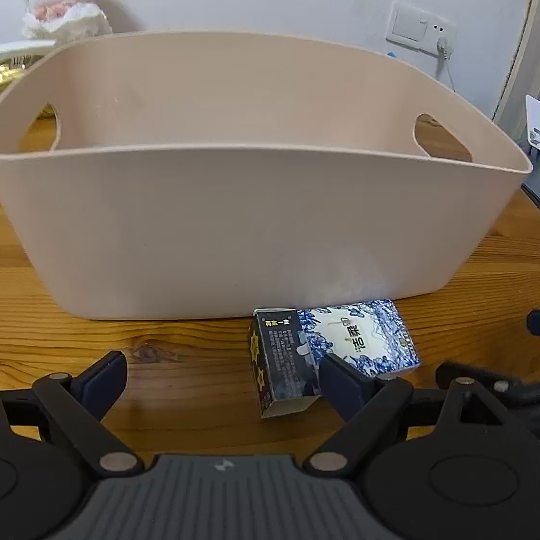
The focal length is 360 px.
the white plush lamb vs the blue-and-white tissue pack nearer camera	the blue-and-white tissue pack
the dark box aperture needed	3.1 cm
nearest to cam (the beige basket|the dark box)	the beige basket
